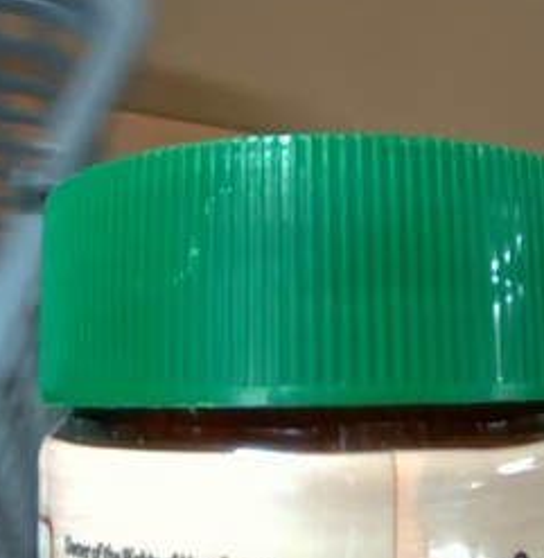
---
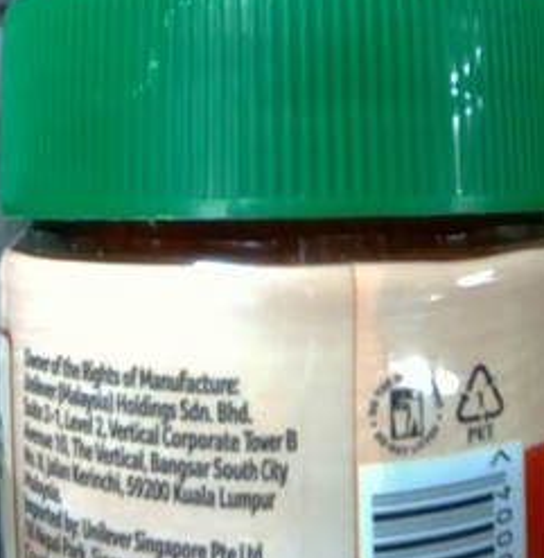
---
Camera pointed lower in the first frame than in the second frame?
no
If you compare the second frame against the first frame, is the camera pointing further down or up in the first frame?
up
